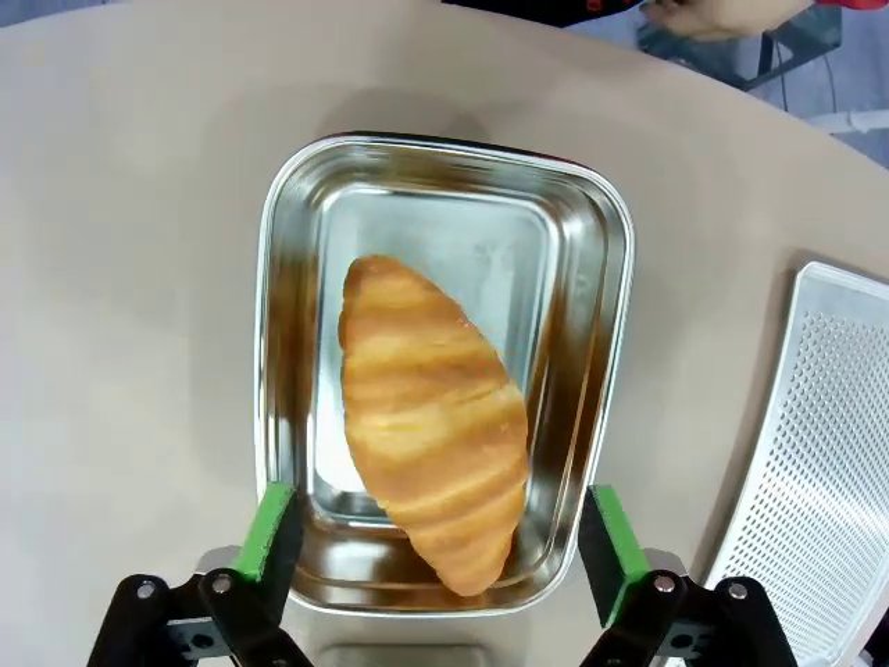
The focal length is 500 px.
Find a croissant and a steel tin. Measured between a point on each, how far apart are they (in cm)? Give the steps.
Croissant: at (432, 418), depth ≈ 17.5 cm
Steel tin: at (597, 278), depth ≈ 18.2 cm
Offset across the image ≈ 8.0 cm
Depth offset = 18.2 − 17.5 = 0.7 cm
Straight-line distance = √(offset across the image² + depth offset²) = √(8.0² + 0.7²) = 8.0 cm
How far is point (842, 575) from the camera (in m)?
0.32
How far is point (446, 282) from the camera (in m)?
0.21
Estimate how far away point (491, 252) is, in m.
0.21
